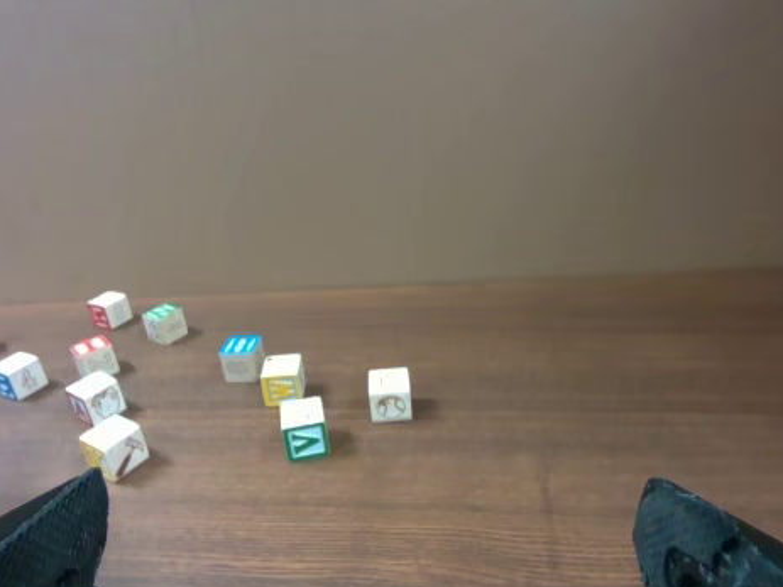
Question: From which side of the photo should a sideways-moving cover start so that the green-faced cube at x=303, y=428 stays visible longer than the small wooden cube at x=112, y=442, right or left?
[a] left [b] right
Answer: a

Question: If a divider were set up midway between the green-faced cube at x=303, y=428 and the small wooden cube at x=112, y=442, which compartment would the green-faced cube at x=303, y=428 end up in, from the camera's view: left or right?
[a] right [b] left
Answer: a

